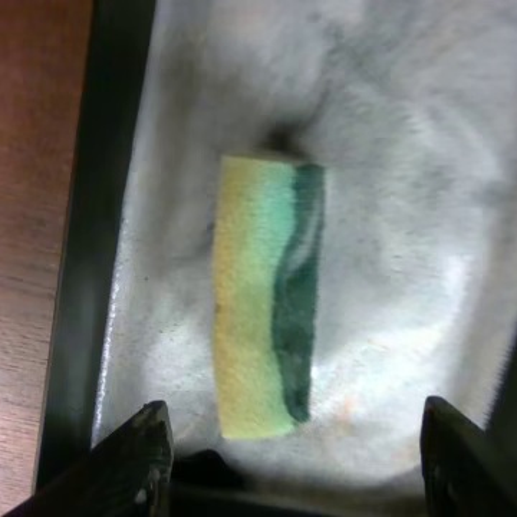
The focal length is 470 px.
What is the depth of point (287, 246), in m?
0.14
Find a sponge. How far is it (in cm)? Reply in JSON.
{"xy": [272, 191], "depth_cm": 13.7}
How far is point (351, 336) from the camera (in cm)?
20.1
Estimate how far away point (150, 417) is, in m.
0.08
